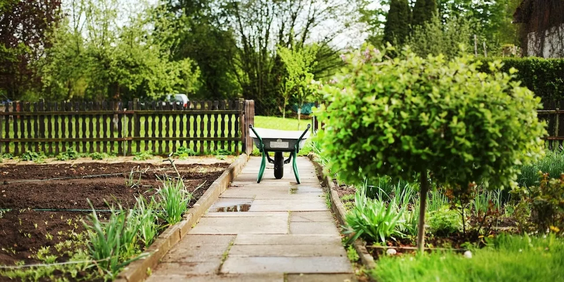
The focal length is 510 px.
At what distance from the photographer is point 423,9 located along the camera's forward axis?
1246 inches

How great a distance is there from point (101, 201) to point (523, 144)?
4.52m

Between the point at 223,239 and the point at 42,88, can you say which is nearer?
the point at 223,239

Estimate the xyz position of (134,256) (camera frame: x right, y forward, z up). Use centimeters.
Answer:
(-108, 377, -85)

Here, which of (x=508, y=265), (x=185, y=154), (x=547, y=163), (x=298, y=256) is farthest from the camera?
(x=185, y=154)

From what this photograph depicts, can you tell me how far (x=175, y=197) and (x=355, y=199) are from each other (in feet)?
5.52

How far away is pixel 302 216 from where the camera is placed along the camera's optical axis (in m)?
5.45

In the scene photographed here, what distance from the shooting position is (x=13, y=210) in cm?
531

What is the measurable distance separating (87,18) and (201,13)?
14373 mm

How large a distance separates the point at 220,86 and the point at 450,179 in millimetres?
31580

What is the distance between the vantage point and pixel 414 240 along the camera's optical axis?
167 inches

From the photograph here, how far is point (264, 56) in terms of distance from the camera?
30156 mm

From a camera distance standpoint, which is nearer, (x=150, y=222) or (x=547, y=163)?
(x=150, y=222)

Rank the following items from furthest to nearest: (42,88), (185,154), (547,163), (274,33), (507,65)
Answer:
(274,33), (42,88), (507,65), (185,154), (547,163)

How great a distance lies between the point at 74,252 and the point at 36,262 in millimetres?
302

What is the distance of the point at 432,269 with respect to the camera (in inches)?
127

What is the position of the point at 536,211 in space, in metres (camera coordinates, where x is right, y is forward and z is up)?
(2.22, 4.47, -0.61)

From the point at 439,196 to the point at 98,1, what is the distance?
1661 cm

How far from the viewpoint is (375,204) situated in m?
4.38

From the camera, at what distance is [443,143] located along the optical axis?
3.32 meters

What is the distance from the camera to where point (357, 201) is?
4.45 meters

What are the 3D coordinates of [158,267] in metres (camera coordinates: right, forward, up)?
(-0.90, 3.76, -0.93)
